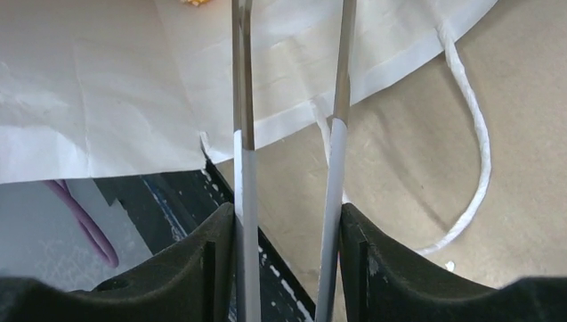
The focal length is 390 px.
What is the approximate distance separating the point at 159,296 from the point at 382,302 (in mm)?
42

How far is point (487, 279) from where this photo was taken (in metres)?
0.198

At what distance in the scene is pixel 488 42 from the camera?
0.593ft

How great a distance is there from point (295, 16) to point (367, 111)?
0.074 meters

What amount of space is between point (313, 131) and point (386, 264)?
0.539 feet

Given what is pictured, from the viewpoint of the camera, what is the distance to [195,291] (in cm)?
8.2

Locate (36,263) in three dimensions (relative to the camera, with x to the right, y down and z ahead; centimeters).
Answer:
(-32.6, 13.5, 50.4)

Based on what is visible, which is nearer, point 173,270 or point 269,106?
point 173,270

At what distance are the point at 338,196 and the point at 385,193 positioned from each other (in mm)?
95

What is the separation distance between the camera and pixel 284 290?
0.275m

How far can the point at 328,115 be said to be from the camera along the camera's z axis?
0.236 m

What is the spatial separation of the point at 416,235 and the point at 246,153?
12.3 cm

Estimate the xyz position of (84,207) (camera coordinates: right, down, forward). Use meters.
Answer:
(-0.211, 0.049, 0.409)

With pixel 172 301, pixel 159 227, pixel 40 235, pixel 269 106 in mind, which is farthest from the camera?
pixel 40 235

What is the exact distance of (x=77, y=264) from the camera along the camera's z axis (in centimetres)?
43.7

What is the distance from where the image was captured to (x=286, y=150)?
0.259 meters

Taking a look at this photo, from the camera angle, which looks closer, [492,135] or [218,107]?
[492,135]

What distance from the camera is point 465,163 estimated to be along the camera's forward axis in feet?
0.639

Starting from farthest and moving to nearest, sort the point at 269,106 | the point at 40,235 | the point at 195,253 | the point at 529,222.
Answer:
the point at 40,235, the point at 269,106, the point at 529,222, the point at 195,253

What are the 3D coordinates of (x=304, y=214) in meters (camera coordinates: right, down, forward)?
(0.014, 0.036, 0.258)

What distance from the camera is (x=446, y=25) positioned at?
190 mm

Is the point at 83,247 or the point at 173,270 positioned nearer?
the point at 173,270

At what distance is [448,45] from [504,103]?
0.039m
